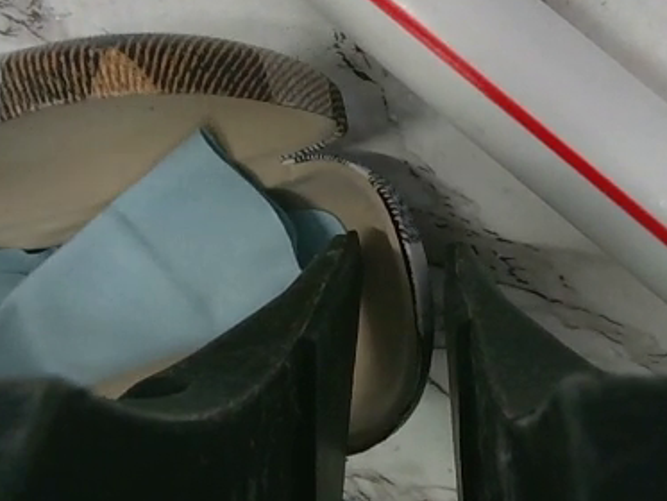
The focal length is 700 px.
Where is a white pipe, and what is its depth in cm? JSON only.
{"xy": [548, 104], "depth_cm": 10.5}
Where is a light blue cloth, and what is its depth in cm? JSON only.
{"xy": [190, 251], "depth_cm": 16.1}
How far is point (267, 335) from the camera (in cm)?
9.4
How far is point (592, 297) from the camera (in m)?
0.14
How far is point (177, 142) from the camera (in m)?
0.14
